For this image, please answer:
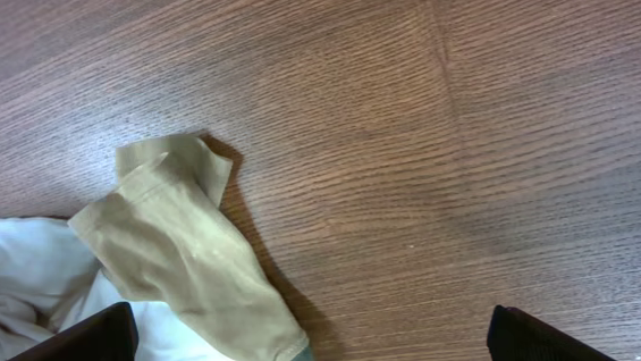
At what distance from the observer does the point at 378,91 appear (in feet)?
0.60

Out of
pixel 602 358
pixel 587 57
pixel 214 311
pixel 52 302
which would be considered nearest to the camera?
pixel 602 358

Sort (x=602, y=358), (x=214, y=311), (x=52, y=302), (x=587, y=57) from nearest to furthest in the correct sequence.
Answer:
(x=602, y=358)
(x=587, y=57)
(x=214, y=311)
(x=52, y=302)

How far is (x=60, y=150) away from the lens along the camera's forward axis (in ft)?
0.75

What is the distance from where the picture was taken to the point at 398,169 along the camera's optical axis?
18.6 centimetres

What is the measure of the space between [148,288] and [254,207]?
0.07 meters

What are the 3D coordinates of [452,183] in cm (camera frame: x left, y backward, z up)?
(-6.5, -18.2, -0.1)

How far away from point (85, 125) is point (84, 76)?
1.12 inches

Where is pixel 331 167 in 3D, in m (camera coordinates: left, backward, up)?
(-0.006, -0.193, 0.007)

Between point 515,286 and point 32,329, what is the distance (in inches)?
11.34

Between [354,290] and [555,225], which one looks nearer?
[555,225]

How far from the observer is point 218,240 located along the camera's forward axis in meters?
0.20

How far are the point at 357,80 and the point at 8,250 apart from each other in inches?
9.81

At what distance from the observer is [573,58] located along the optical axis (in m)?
0.16

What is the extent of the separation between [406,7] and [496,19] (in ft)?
0.13

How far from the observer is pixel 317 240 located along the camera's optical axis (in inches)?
7.88

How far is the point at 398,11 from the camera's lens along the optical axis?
6.93 inches

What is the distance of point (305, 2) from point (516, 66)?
10.5 cm

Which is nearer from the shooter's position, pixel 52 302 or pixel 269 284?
pixel 269 284

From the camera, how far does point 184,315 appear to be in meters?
0.20

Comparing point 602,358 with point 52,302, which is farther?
point 52,302

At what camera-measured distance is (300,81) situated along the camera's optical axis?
190 millimetres

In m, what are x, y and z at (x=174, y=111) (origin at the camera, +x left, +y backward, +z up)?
(0.082, -0.208, 0.039)
